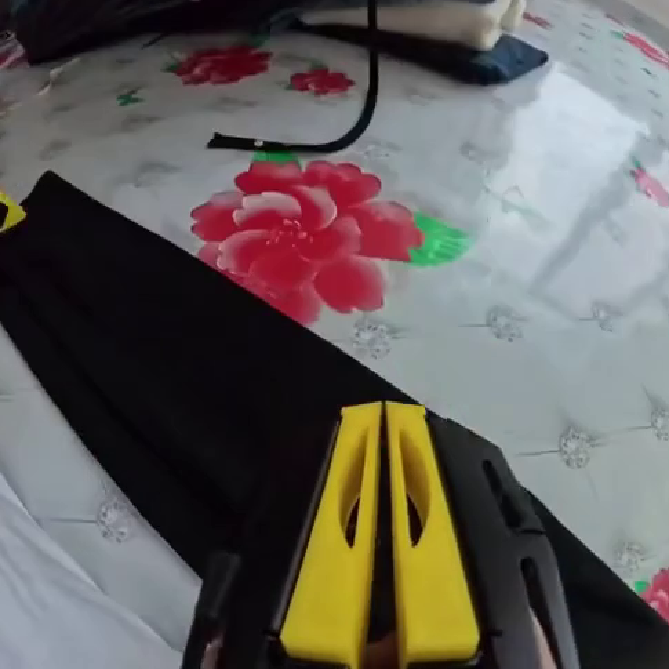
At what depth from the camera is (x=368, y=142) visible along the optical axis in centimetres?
43.5

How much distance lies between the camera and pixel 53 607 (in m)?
0.201

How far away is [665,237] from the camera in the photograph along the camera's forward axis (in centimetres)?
41.7

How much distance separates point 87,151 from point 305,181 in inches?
12.24

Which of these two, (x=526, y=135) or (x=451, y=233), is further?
(x=526, y=135)

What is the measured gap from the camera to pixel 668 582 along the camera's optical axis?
0.758 feet

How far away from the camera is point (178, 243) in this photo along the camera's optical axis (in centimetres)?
36.0

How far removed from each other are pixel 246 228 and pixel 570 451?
1.182 feet

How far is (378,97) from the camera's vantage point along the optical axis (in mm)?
484

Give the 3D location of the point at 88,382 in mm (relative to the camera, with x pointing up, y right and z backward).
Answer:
(-32, -208, -290)

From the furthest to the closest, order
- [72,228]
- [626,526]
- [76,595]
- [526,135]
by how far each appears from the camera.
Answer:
[526,135] > [72,228] > [626,526] > [76,595]

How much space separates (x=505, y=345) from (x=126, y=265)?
0.357m

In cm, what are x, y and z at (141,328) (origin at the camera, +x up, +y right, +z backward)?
(1.0, -16.5, -31.2)

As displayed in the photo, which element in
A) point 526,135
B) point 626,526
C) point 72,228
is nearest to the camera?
point 626,526

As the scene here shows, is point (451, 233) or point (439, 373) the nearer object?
point (439, 373)

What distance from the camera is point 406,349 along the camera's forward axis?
31.6 centimetres

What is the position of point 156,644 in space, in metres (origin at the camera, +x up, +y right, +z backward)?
(-0.210, -0.133, -0.198)

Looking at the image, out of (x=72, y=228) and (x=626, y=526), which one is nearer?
(x=626, y=526)

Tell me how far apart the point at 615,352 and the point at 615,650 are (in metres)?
0.284

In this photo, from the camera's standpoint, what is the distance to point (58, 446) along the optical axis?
0.267 m

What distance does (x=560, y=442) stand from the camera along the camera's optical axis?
28.7 cm

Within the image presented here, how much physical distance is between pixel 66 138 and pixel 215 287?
397 millimetres

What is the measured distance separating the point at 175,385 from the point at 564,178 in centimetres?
50.8
